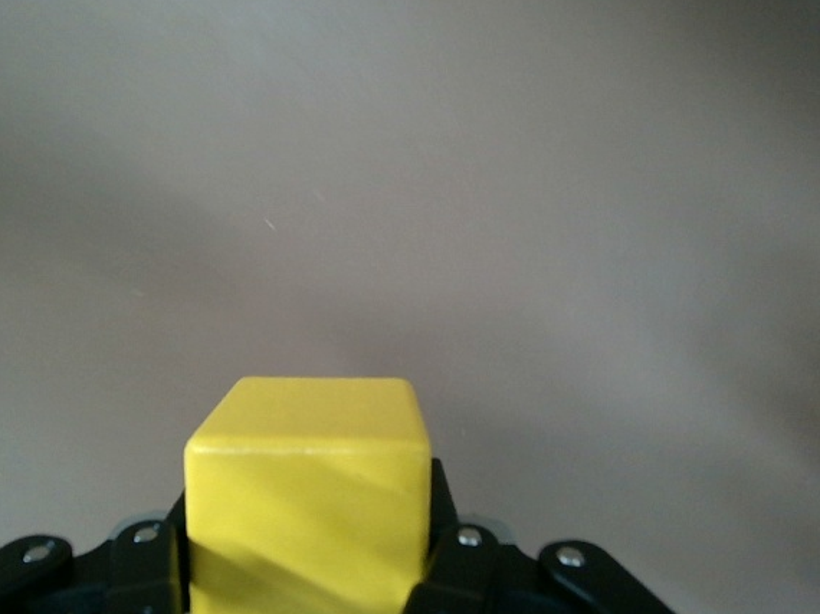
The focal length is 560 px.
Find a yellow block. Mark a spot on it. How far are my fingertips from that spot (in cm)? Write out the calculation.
Where the fingertips would meet: pixel (326, 488), depth ≈ 16.4 cm
Yellow block: pixel (307, 470), depth ≈ 11.6 cm
Forward = object depth - fingertip depth = 11.6 - 16.4 = -4.8 cm
Right of the fingertips ≈ -0.1 cm
Down from the fingertips ≈ -2.1 cm
Straight-line distance = √(forward² + right² + down²) = √((-4.8)² + (-0.1)² + (-2.1)²) = 5.2 cm
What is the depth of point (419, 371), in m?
0.344
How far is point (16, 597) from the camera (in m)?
0.097
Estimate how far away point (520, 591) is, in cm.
10.4
